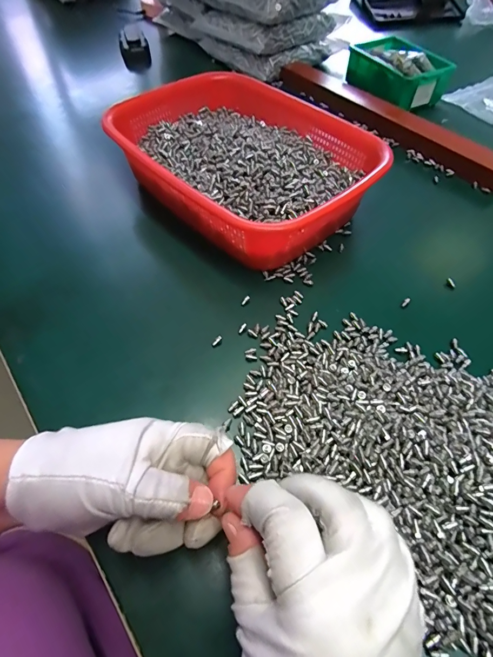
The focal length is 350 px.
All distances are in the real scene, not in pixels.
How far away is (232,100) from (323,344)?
14.49 inches

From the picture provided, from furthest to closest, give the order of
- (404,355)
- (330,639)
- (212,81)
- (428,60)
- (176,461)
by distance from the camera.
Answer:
(428,60) > (212,81) > (404,355) > (176,461) > (330,639)

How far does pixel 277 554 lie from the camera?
0.143 metres

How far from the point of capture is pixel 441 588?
203 millimetres

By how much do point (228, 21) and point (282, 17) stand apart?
0.111 meters

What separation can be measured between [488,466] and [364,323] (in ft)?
0.455

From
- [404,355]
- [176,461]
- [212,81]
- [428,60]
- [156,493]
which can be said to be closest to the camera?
[156,493]

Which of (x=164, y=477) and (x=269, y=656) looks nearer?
(x=269, y=656)

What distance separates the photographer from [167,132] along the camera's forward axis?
1.395ft

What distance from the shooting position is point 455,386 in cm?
27.5

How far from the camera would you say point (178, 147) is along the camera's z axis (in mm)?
414

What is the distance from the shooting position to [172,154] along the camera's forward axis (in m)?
0.405

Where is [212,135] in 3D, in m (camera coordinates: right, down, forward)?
(-0.039, -0.224, 0.408)

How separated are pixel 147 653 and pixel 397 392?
0.749 feet

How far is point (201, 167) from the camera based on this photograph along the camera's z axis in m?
0.384

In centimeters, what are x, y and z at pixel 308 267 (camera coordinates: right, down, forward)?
(6.4, -6.3, 36.1)

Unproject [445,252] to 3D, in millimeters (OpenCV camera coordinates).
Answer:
(216, -83, 382)

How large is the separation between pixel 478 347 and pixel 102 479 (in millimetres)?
309

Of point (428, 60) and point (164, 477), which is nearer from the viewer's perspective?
point (164, 477)

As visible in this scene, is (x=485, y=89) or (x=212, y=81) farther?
(x=485, y=89)

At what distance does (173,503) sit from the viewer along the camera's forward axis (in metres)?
0.180

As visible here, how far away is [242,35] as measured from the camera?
57.4cm

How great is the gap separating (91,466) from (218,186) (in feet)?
0.939
